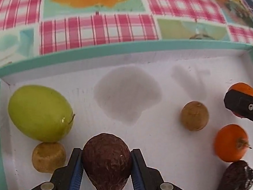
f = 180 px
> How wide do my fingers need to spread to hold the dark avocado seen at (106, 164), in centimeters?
About 3.2 cm.
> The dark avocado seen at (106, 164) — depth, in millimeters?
The depth is 101 mm.
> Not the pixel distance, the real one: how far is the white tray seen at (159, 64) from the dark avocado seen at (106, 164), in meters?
Roughly 0.112 m.
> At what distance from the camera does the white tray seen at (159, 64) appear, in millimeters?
It's about 165 mm away.
